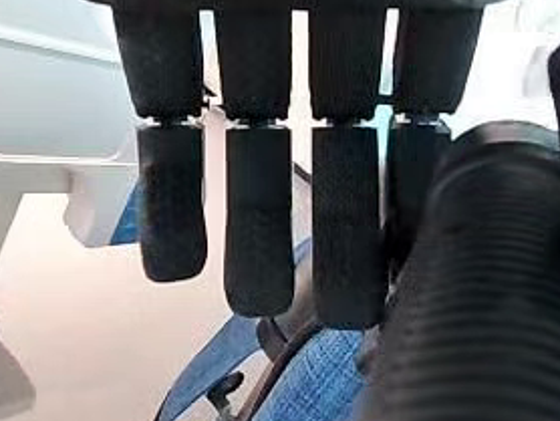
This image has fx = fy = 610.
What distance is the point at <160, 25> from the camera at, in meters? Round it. 0.10 meters
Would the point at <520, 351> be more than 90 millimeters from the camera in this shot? no
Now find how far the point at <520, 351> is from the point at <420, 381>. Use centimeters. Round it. 1 centimeter
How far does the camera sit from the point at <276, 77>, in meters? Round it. 0.11 meters
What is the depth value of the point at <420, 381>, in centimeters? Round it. 5 centimeters
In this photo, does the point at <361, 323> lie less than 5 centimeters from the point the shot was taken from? no
